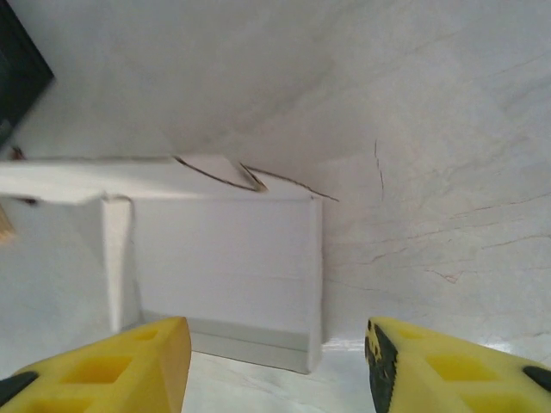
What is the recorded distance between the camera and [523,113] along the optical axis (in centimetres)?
21.2

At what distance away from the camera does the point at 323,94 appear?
25.5cm

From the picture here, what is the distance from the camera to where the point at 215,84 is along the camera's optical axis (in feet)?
0.94

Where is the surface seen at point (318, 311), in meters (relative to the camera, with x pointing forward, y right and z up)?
(0.278, 0.039, -0.085)

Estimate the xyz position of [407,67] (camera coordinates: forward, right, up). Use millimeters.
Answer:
(233, 94, 97)

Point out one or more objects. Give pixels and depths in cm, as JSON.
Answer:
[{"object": "paper box", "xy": [224, 258], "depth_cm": 30.4}]

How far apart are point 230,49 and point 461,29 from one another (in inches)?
6.65

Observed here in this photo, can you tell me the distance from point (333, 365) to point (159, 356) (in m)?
0.24

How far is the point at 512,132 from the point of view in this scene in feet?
0.71

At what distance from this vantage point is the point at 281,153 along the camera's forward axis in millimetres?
273

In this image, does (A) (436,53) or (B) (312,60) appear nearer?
(A) (436,53)

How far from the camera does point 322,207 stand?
0.27 m

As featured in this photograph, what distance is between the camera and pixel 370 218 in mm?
254

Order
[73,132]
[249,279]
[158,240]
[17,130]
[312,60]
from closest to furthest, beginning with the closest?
[312,60] → [249,279] → [158,240] → [73,132] → [17,130]

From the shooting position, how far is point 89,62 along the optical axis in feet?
1.09

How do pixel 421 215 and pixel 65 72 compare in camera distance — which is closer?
pixel 421 215

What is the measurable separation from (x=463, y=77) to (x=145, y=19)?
0.27 meters

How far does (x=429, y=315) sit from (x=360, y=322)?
51mm
